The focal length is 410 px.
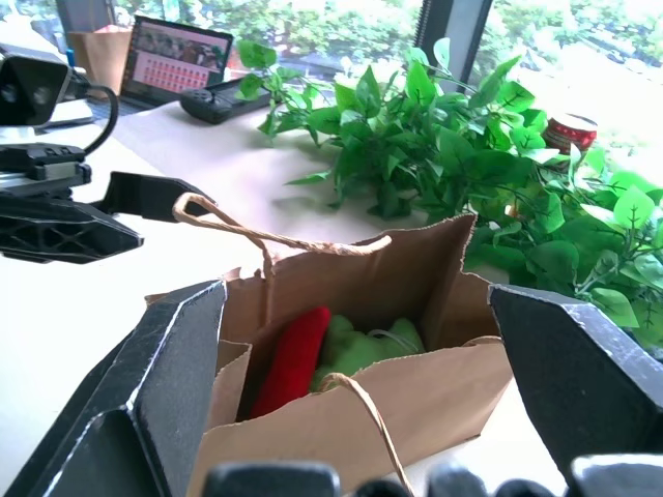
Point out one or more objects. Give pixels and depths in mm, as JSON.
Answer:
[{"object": "green ball", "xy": [357, 346], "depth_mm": 271}, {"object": "red chili", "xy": [292, 357], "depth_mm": 260}]

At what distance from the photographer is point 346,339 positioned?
0.28 m

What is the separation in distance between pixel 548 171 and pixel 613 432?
431mm

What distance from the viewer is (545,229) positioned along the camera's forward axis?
1.311 ft

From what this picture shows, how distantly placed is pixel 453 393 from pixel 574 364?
0.615 ft

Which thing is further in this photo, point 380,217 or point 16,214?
point 380,217

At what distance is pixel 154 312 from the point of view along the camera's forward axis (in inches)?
3.01

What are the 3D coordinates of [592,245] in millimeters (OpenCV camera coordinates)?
(259, -2, 396)

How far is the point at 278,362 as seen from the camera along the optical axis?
0.857 ft

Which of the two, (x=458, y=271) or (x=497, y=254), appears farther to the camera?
(x=497, y=254)

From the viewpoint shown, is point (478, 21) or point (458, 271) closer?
point (458, 271)

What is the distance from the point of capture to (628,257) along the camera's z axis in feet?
1.24

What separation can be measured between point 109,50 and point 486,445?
3.838 feet

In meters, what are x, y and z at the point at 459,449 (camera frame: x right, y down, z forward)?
(0.095, 0.144, 0.290)

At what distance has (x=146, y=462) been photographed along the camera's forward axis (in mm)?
61

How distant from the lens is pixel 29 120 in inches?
7.79

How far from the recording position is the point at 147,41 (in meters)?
0.89

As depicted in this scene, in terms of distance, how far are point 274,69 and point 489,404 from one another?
60.6 centimetres
